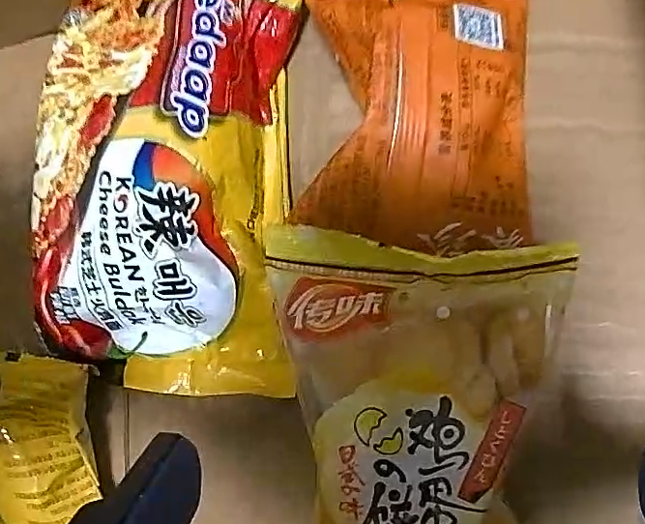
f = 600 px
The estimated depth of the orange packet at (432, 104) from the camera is 17.6 centimeters.
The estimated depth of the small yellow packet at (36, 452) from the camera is 20.8 centimeters.
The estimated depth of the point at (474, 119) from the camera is 17.5 centimeters.
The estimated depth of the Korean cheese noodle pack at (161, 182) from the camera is 19.9 centimeters.
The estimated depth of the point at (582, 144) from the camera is 18.6 centimeters.
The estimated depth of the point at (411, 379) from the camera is 16.0 centimeters.
